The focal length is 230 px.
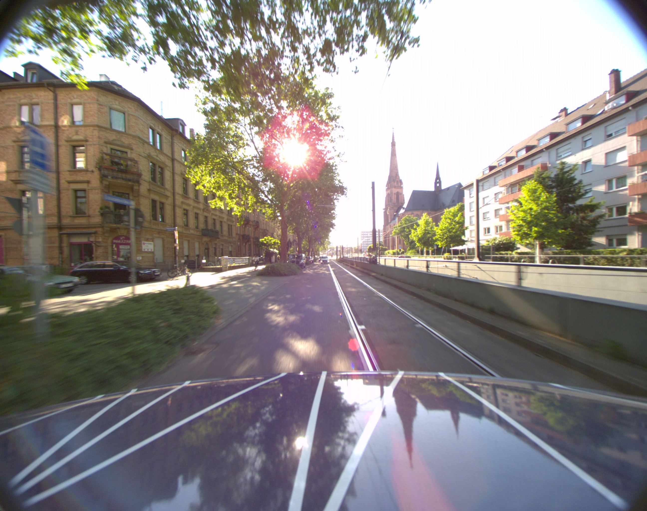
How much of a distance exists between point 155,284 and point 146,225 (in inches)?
395

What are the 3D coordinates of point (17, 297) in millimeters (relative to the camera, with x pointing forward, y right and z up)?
(2801, -3788, -489)

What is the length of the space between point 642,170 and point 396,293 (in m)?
31.5

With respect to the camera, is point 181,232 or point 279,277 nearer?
point 279,277

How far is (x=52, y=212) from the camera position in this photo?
17.9 metres

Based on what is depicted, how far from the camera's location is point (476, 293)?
5.43 meters

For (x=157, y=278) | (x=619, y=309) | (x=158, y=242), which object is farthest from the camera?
(x=158, y=242)

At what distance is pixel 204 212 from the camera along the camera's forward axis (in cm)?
2994

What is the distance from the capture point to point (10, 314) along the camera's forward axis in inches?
102

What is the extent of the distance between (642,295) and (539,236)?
55.8ft

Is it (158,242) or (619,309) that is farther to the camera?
(158,242)

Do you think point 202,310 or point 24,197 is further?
point 202,310

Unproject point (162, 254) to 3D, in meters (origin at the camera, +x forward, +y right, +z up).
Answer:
(22.79, -16.23, 0.35)

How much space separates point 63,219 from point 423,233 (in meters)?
51.2

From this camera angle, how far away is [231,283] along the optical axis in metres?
13.3

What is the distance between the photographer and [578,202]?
2717cm

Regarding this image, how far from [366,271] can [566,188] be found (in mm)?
23241

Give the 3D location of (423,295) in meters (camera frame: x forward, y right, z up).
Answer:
(8.03, 3.49, -1.33)

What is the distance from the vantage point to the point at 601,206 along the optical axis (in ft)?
81.2

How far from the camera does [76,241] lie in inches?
722

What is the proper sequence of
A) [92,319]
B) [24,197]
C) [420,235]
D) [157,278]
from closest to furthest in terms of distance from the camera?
1. [24,197]
2. [92,319]
3. [157,278]
4. [420,235]

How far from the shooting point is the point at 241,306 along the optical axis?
25.7 ft

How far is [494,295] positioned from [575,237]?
29725 mm
